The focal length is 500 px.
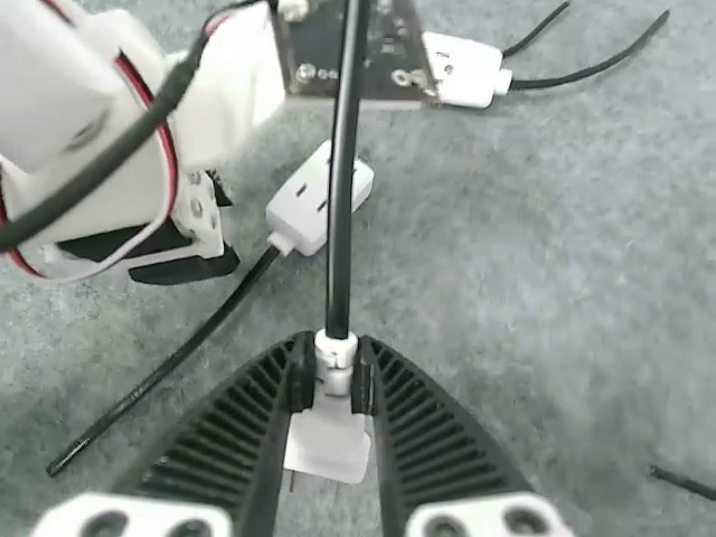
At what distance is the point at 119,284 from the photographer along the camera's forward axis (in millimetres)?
233

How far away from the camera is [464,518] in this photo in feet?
0.241

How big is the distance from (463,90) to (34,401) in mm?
242

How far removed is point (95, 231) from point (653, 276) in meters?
0.239

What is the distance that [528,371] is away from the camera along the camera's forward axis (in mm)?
229

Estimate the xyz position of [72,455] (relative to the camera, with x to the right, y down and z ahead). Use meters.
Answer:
(-0.122, 0.077, 0.208)

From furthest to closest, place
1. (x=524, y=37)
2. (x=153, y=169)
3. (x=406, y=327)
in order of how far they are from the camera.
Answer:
(x=524, y=37)
(x=406, y=327)
(x=153, y=169)

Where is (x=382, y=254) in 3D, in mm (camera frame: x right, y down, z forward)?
(6, -7, 244)

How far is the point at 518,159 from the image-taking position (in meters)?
0.263

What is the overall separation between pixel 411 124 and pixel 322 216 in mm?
79

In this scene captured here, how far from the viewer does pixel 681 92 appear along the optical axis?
0.280 metres

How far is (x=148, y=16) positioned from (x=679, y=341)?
32.2 cm

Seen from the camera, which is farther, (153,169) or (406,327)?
(406,327)

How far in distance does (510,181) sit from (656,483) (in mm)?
152

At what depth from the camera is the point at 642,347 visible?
23.5 cm

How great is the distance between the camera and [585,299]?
24.1 centimetres

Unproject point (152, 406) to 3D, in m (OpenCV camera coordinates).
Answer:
(-0.093, 0.059, 0.218)

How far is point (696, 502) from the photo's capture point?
8.47 inches

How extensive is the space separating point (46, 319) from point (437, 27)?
0.251 m

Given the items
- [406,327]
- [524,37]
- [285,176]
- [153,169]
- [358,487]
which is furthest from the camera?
[524,37]

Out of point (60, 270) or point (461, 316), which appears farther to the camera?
point (461, 316)

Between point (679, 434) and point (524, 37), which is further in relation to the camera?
point (524, 37)

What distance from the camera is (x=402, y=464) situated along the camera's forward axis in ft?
0.292
